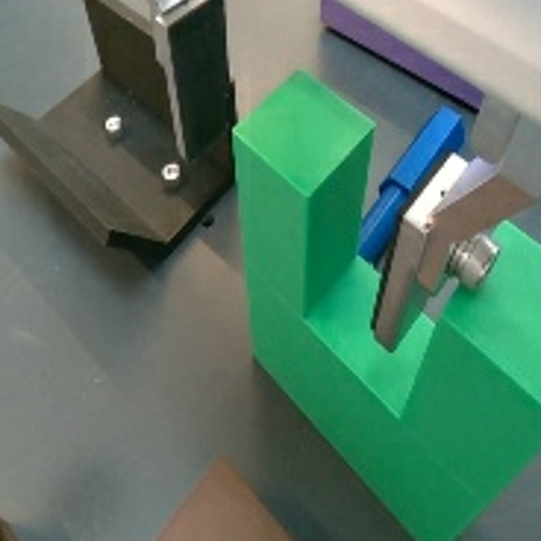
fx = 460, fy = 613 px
Depth reading at the spot at (x=327, y=498)? Answer in a sentence.
Answer:
Seen from the camera, the spot at (x=327, y=498) lies at a depth of 0.183 metres.
depth from camera for the spot at (x=471, y=263)
Answer in a sentence.
Answer:
Along the camera's viewing axis, the spot at (x=471, y=263) is 0.107 metres out.
depth of the spot at (x=418, y=360)
Answer in a sentence.
Answer:
The distance from the camera to the spot at (x=418, y=360) is 0.150 metres.
If you measured straight from the spot at (x=418, y=360) to the spot at (x=89, y=239) with a ruler, what would you get? Answer in a sentence.
Answer:
As the crow flies, the spot at (x=418, y=360) to the spot at (x=89, y=239) is 0.182 metres.
The spot at (x=89, y=239) vs the spot at (x=298, y=507), which is nearer the lens? Answer in a sentence.
Answer:
Comparing the spot at (x=89, y=239) and the spot at (x=298, y=507), the smaller distance from the camera belongs to the spot at (x=298, y=507).
